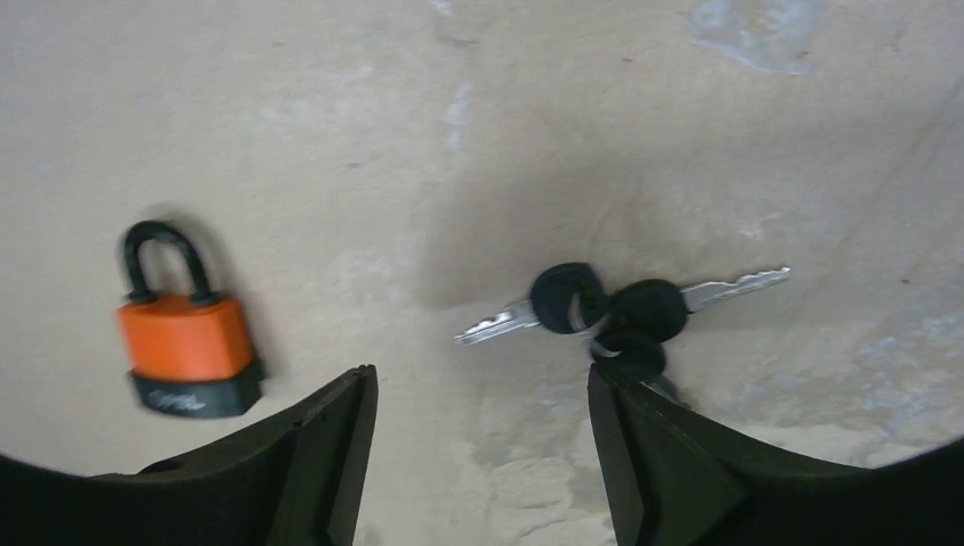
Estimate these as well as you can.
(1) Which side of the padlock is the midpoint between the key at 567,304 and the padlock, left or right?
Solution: Right
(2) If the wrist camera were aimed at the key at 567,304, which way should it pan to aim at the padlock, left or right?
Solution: Left
